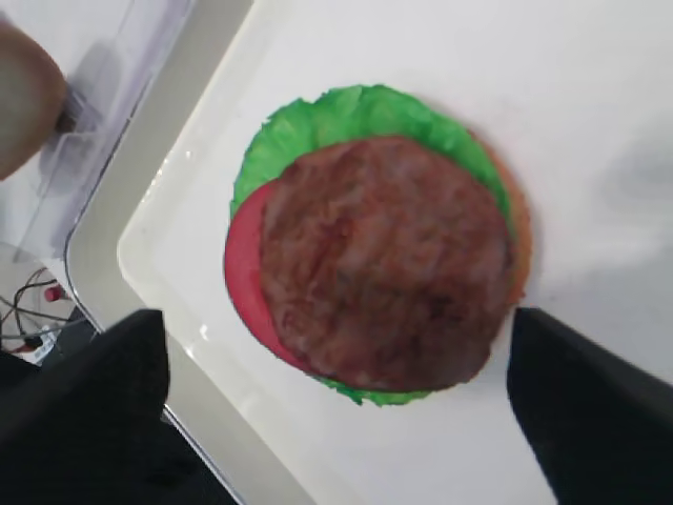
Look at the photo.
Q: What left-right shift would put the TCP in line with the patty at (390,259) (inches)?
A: right by 0.6 in
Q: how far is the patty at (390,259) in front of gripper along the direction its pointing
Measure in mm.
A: about 29 mm
